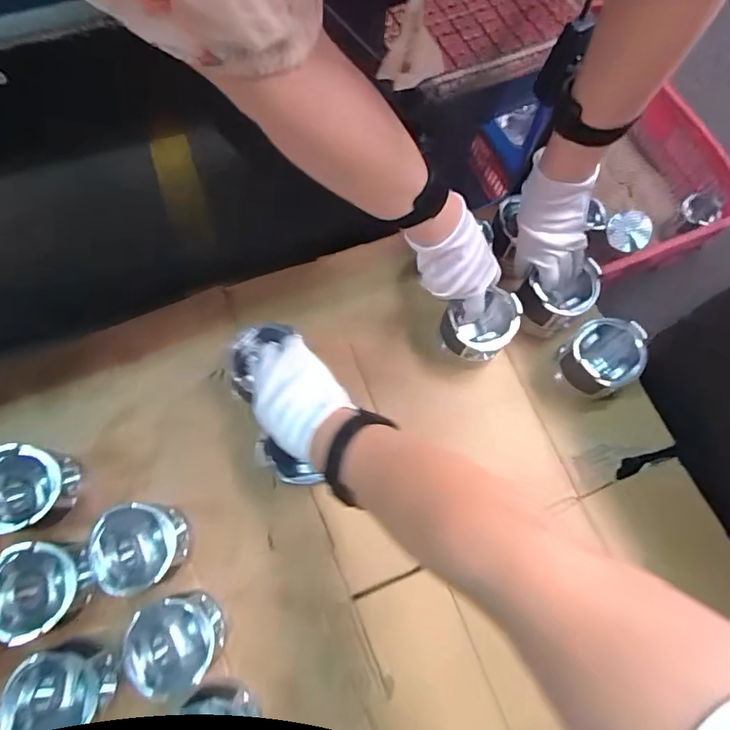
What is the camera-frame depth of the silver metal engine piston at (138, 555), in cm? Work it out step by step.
Opposite edges: (86, 549), (189, 548)
Actual span across the line of sight: about 10.8 cm
Span in pixels = sqrt((189 - 86)^2 + (549 - 548)^2) = 103 px
Focal length: about 480 px
Distance = focal length * actual span / span in pixels = 480 * 10.8 / 103 = 50.3 cm
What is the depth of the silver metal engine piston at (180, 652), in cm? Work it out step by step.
Opposite edges: (175, 594), (174, 698)
Actual span across the line of sight: about 10.4 cm
Span in pixels = sqrt((175 - 174)^2 + (698 - 594)^2) = 104 px
Distance = focal length * actual span / span in pixels = 480 * 10.4 / 104 = 48.0 cm
